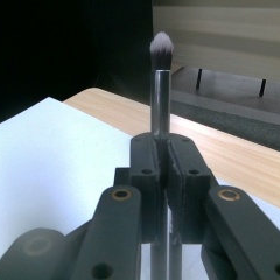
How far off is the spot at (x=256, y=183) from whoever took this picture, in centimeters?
29.3 centimeters.
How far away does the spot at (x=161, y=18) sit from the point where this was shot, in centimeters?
146.2 centimeters.
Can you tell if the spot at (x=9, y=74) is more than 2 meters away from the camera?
No.
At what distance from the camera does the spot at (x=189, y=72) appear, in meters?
2.026 meters.
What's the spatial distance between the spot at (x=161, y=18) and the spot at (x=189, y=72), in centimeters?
64.9 centimeters.
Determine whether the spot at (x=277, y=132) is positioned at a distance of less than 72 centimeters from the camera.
No.
